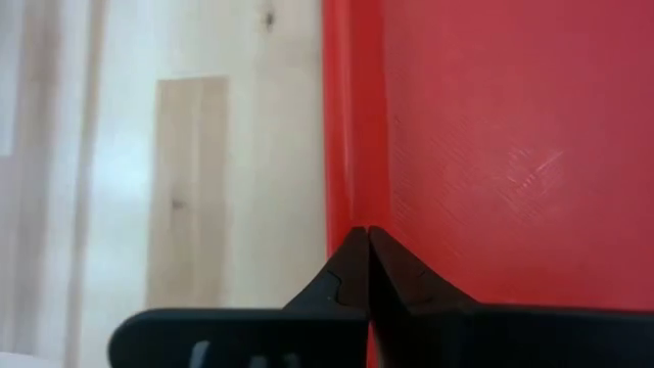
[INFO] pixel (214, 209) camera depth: 15.0 centimetres
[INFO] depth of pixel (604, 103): 11.5 centimetres
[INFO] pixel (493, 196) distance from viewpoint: 12.2 centimetres
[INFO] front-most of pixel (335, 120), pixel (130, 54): pixel (335, 120)
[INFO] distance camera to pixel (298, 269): 13.9 centimetres
